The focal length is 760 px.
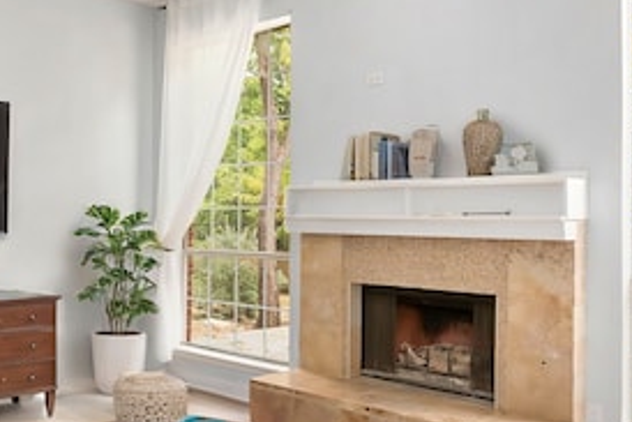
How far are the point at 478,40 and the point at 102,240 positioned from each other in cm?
296

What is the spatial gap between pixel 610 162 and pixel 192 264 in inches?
123

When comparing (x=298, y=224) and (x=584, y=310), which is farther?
(x=298, y=224)

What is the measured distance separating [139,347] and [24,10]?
2.46 meters

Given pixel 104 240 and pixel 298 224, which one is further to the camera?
pixel 104 240

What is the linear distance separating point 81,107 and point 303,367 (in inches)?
96.6

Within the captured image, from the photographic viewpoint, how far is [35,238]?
16.5 ft

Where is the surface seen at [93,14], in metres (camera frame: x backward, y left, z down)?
(-5.39, 1.63, -1.43)

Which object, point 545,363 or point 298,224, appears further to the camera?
point 298,224

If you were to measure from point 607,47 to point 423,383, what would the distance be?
1.90 m

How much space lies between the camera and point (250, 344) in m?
5.37

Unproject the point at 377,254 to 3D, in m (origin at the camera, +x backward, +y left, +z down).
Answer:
(-4.31, -0.32, 0.24)

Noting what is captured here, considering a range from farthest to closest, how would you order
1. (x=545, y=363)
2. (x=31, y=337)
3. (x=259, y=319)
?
(x=259, y=319), (x=31, y=337), (x=545, y=363)

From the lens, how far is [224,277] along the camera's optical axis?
18.2ft

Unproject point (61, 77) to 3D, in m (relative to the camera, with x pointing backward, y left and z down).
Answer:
(-5.19, 1.81, -0.95)

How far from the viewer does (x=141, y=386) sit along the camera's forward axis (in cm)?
248

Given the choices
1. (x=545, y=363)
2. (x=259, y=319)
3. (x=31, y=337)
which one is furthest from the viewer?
(x=259, y=319)

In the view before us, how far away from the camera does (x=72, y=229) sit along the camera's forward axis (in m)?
5.28

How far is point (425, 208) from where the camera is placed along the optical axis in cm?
408

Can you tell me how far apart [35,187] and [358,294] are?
2333mm

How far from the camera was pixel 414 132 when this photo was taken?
427 centimetres

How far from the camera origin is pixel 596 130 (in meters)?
3.76

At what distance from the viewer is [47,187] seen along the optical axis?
5115mm
